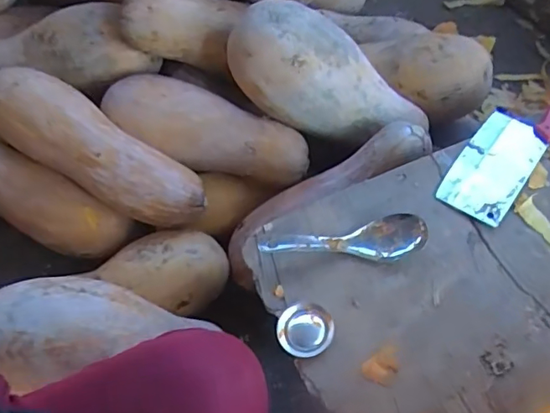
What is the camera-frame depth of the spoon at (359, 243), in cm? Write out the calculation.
Edges: (259, 251), (425, 223)
Physical size across the line of sight ≈ 19.2 cm
Size in pixels = √((425 − 259)² + (251 − 223)²) = 168 px
Focal length ≈ 540 px
Distance = focal length × physical size ÷ size in pixels = 540 × 19.2 ÷ 168 = 61.7 cm
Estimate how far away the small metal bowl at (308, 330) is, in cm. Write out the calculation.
Edges: (276, 330), (334, 330)
Physical size across the line of sight ≈ 6.4 cm
Size in pixels = 334 − 276 = 58 px
Distance = focal length × physical size ÷ size in pixels = 540 × 6.4 ÷ 58 = 59.6 cm
